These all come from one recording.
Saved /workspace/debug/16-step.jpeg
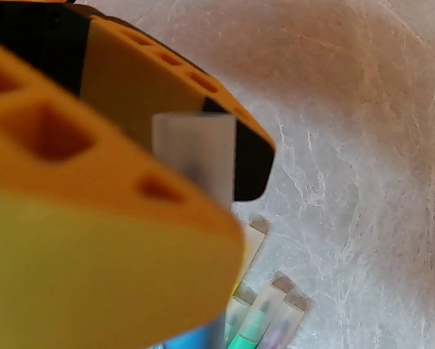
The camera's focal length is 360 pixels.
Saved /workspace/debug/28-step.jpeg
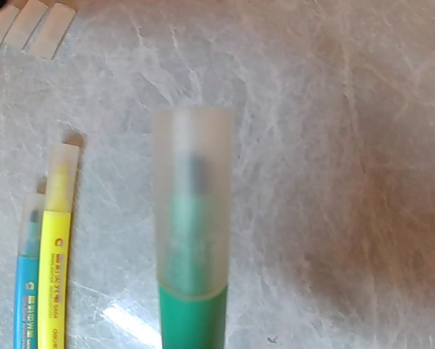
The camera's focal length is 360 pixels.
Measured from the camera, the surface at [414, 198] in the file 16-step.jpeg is 7.5 inches away.
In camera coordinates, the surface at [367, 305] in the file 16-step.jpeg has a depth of 7.2 inches.
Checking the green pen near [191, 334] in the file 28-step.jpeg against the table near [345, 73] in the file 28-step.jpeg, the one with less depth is the green pen.
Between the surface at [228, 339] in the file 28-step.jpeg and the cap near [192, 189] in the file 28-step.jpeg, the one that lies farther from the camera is the surface at [228, 339] in the file 28-step.jpeg.
